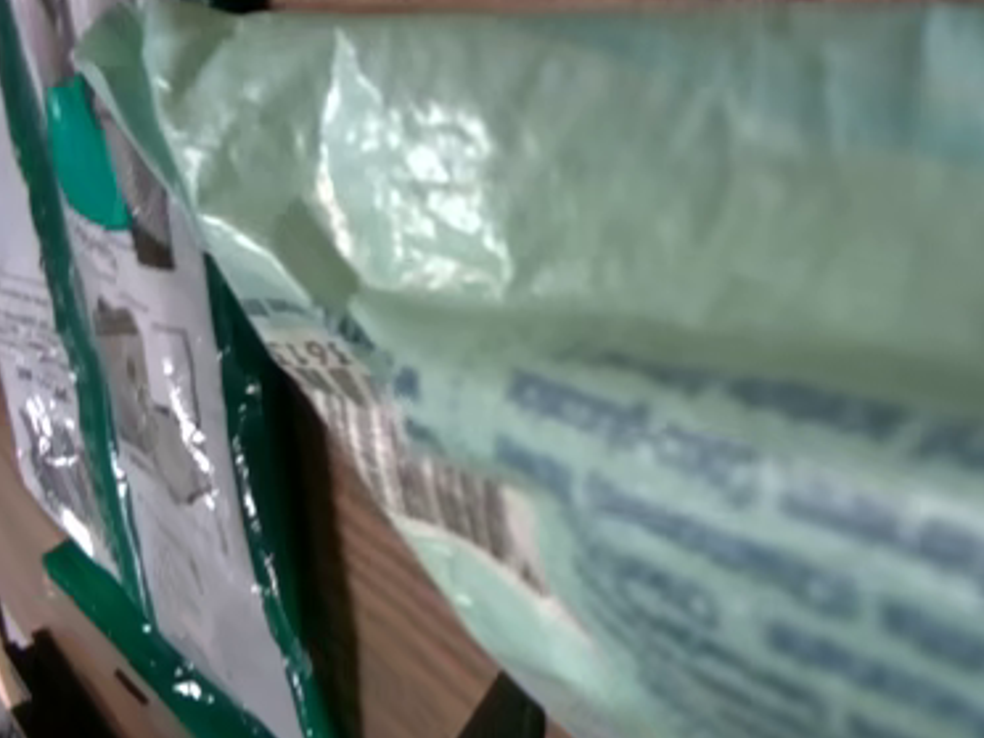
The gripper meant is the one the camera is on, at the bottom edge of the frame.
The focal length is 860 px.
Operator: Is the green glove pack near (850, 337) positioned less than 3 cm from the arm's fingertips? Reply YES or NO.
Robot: NO
